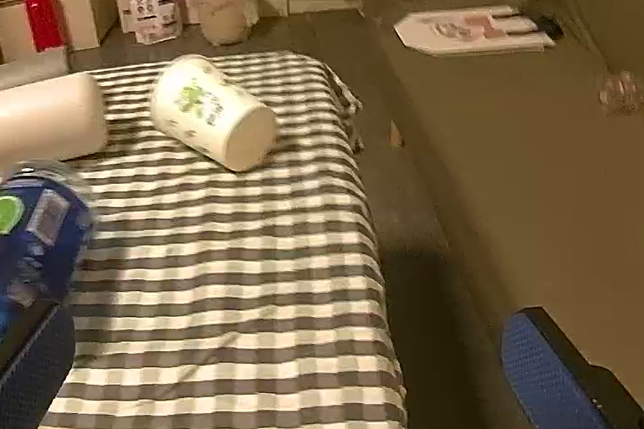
Q1. Tap the blue plastic bottle at <33, 235> on its side nearest the white cup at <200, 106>. Does it scoot right or left as the camera sees it?
A1. left

Q2. In a camera coordinate system whose z axis points into the scene, would the white cup sit at a lower z than the blue plastic bottle at <33, 235>?
A2. no

Q3. If a bug swapped left and right in a detector, which object would it wrongly call the left one, the white cup or the blue plastic bottle at <33, 235>?
A3. the white cup

